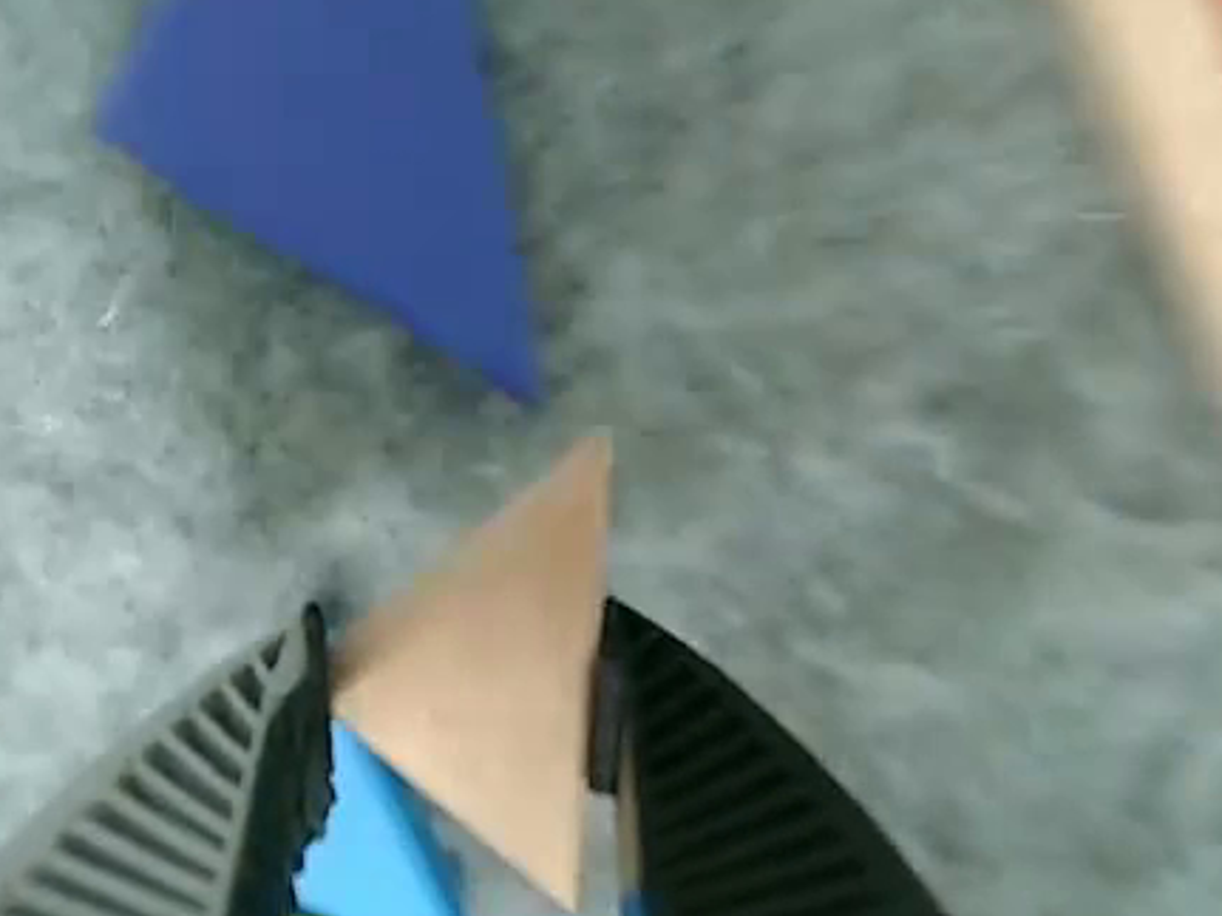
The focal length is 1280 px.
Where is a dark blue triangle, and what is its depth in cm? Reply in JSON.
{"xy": [350, 89], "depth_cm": 11.4}
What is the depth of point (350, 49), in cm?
11.3
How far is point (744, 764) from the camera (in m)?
0.106
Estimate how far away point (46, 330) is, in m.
0.134
